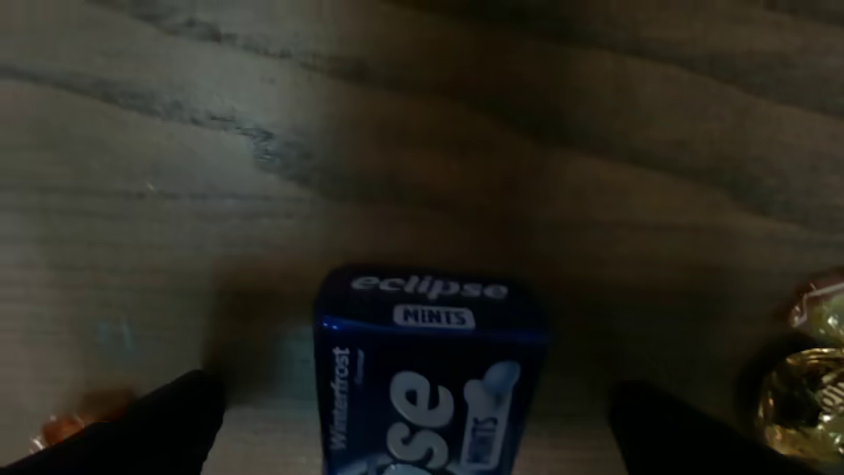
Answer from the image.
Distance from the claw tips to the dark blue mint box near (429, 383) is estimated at 30 millimeters.
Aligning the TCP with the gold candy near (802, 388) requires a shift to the right.
